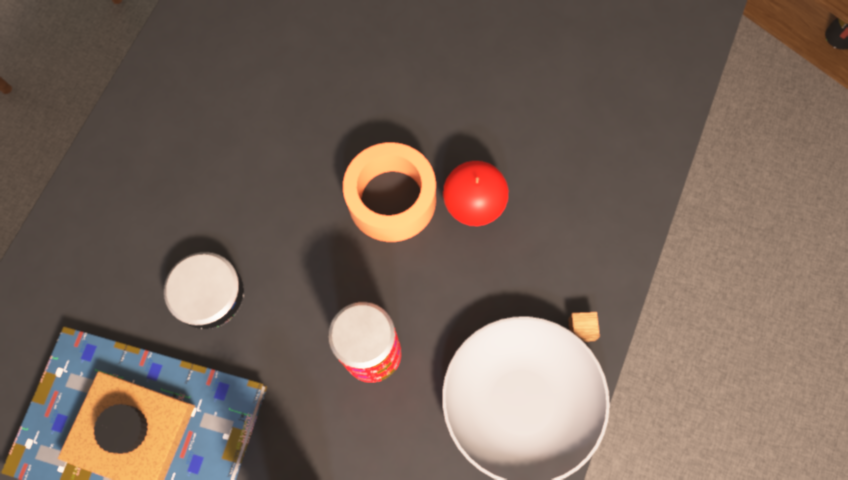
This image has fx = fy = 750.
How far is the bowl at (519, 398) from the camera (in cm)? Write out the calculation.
Actual size ≈ 17.6 cm
Endpoints: (443, 398), (608, 398)
Size in the image = 608 - 443 = 165 px
Distance = focal length * actual size / size in the image = 750 * 17.6 / 165 = 80.0 cm
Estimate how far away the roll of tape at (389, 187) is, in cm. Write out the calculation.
Actual size ≈ 11.5 cm
Endpoints: (385, 143), (394, 240)
Size in the image = sqrt((394 - 385)^2 + (240 - 143)^2) = 97 px
Distance = focal length * actual size / size in the image = 750 * 11.5 / 97 = 88.9 cm
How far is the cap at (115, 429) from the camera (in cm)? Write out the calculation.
Actual size ≈ 5.5 cm
Endpoints: (93, 429), (147, 429)
Size in the image = 147 - 93 = 54 px
Distance = focal length * actual size / size in the image = 750 * 5.5 / 54 = 76.4 cm
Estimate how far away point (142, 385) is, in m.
0.834
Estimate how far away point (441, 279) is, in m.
0.884
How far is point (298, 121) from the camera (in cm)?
95.2
